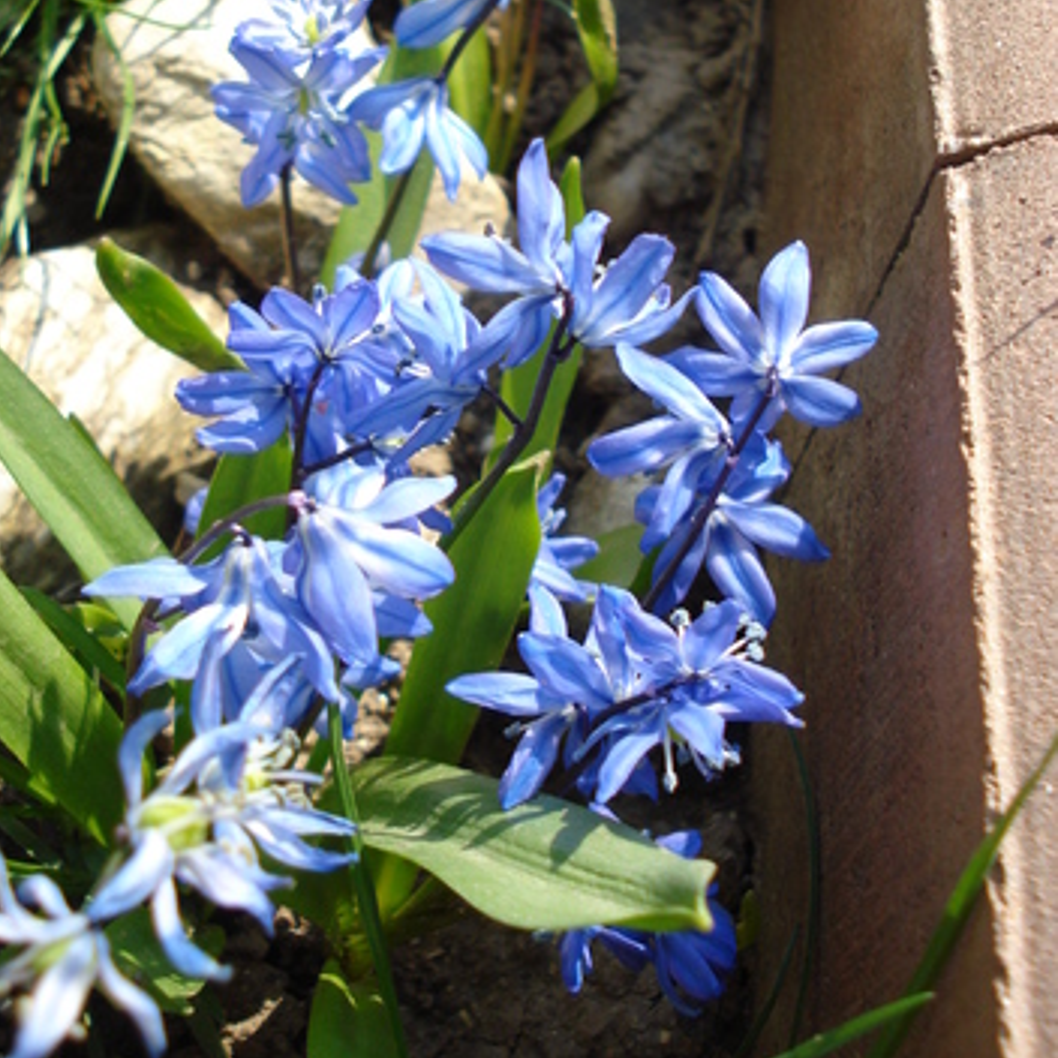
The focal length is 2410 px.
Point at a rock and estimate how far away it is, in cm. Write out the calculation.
Position in the image: (205, 145)
Edge pixels: (124, 7), (422, 229)
Apparent size = √((422 - 124)² + (229 - 7)²) = 372 px
True size ≈ 8.9 cm
Depth = focal length · true size / apparent size = 2410 · 8.9 / 372 = 57.7 cm
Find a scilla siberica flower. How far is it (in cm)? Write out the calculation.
Position in the image: (211, 834)
Edge pixels: (109, 921), (296, 740)
Apparent size = √((296 - 109)² + (921 - 740)²) = 260 px
True size ≈ 3.6 cm
Depth = focal length · true size / apparent size = 2410 · 3.6 / 260 = 33.4 cm
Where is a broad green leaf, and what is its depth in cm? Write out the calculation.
Position in the image: (527, 852)
Edge pixels: (356, 795), (707, 912)
Apparent size = √((707 - 356)² + (912 - 795)²) = 370 px
True size ≈ 6.0 cm
Depth = focal length · true size / apparent size = 2410 · 6.0 / 370 = 39.1 cm
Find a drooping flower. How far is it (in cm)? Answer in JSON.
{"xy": [43, 969], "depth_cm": 31.0}
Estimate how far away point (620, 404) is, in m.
0.57
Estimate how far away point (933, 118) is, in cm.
44.5
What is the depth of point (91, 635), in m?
0.47
